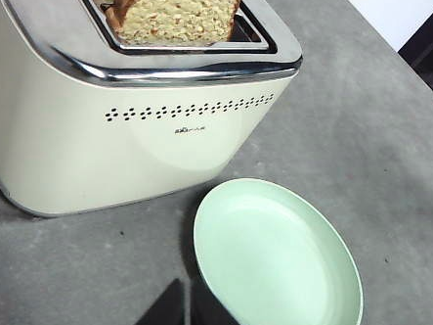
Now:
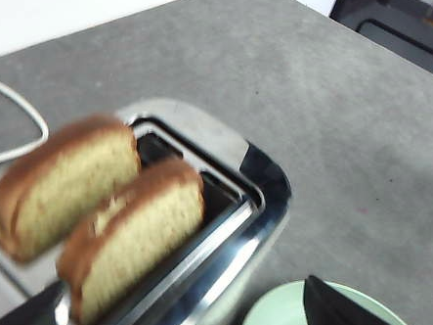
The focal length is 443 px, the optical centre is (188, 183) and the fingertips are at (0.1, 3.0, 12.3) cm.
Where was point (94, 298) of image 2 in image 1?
[131, 27]
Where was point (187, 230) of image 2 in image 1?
[212, 39]
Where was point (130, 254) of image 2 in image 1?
[169, 9]
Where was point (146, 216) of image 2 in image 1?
out of view
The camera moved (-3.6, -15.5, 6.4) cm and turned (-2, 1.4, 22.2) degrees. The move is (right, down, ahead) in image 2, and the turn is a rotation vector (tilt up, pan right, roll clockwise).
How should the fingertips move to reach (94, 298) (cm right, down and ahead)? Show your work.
Match in image 1: (131, 27)
Lens distortion: small
Corrected for the turn = (131, 27) rotated by (2, -1.4, -22.2) degrees = (61, 45)
Disparity in y = 45 − 298 = -253 px
Pixels from centre = 45 − 183 = -138 px
Depth = (focal length × move down − pixels from centre × move ahead) / disparity = (443 × (-15.5) − (-138) × 6.4) / (-253) = (-6866.5 − (-883.2)) / (-253) = -5983.3 / (-253) = 23.6 cm
Right of the camera = (x − centre x) × depth / focal length = (94 − 188) × 23.6 / 443 = -5.0 cm
Down from the camera = (y − centre y) × depth / focal length = (298 − 183) × 23.6 / 443 = 6.1 cm
From the fingertips = (right, down, depth) − fingertips = (-5.0, 6.1, 23.6) − (0.1, 3.0, 12.3) = (-5.1, 3.1, 11.3) cm
If I closed now, would that point be between the fingertips? no
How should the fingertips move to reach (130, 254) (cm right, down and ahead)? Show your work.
Match in image 1: (169, 9)
Lens distortion: small
Corrected for the turn = (169, 9) rotated by (2, -1.4, -22.2) degrees = (90, 13)
Disparity in y = 13 − 254 = -241 px
Pixels from centre = 13 − 183 = -170 px
Depth = (focal length × move down − pixels from centre × move ahead) / disparity = (443 × (-15.5) − (-170) × 6.4) / (-241) = (-6866.5 − (-1088)) / (-241) = -5778.5 / (-241) = 24.0 cm
Right of the camera = (x − centre x) × depth / focal length = (130 − 188) × 24.0 / 443 = -3.1 cm
Down from the camera = (y − centre y) × depth / focal length = (254 − 183) × 24.0 / 443 = 3.8 cm
From the fingertips = (right, down, depth) − fingertips = (-3.1, 3.8, 24.0) − (0.1, 3.0, 12.3) = (-3.2, 0.8, 11.7) cm
If I closed now, would that point be between the fingertips? no
